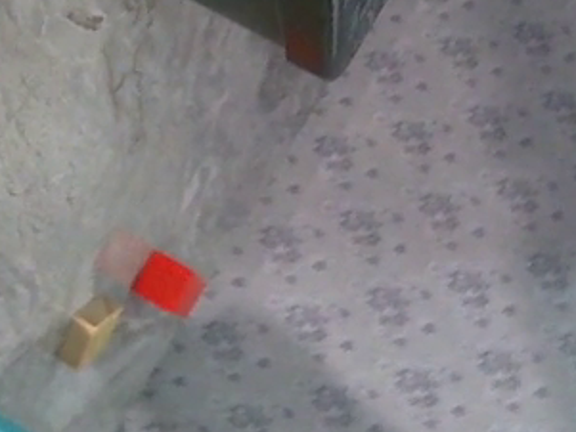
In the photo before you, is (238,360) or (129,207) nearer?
(129,207)

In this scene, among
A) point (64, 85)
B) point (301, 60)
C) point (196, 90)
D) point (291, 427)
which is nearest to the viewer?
point (301, 60)

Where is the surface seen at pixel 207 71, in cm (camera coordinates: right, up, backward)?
(-4.3, 7.7, -39.8)

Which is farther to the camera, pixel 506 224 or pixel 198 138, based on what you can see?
pixel 506 224

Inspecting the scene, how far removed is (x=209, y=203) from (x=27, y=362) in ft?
0.71

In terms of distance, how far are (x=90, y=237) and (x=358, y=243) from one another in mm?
420

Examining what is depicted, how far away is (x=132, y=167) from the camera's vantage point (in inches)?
14.72

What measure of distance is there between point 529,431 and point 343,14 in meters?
0.64

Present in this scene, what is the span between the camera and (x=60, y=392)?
1.530 ft

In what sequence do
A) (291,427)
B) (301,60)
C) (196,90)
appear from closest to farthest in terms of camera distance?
(301,60) < (196,90) < (291,427)

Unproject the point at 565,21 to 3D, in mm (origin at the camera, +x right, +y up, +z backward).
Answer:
(304, 213, -816)

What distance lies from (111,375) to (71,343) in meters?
0.17

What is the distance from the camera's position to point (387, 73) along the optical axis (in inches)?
31.25

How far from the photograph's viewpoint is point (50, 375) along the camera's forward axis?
0.43m

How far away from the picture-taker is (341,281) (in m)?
0.74

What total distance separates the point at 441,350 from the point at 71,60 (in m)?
0.56

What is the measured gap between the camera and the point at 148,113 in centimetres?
35.5

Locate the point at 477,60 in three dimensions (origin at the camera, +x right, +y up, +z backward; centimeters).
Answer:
(20.3, 16.7, -80.1)

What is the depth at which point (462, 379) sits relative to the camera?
0.73 metres

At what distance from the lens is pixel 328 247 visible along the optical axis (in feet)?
2.47

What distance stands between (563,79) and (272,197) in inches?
13.34

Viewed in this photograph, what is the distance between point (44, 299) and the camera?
35.6cm

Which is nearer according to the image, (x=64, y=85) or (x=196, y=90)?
(x=64, y=85)
